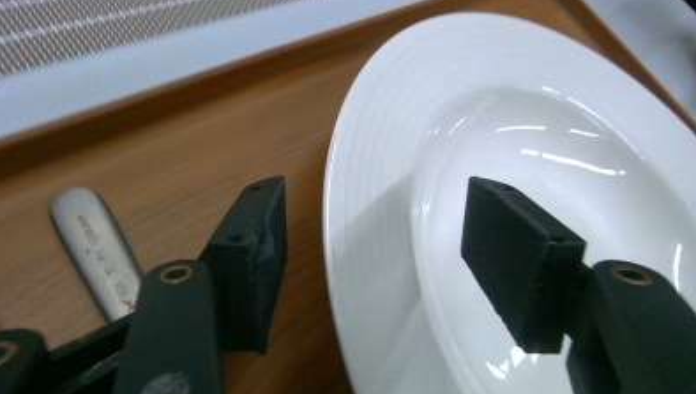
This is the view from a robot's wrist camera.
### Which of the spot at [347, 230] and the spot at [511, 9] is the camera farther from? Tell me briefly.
The spot at [511, 9], I'd say.

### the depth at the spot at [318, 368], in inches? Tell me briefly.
Roughly 4.4 inches.

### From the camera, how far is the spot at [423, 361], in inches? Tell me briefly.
That's 3.8 inches.

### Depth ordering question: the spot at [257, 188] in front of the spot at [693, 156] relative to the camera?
yep

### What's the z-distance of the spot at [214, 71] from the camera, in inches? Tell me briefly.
The depth is 5.0 inches.

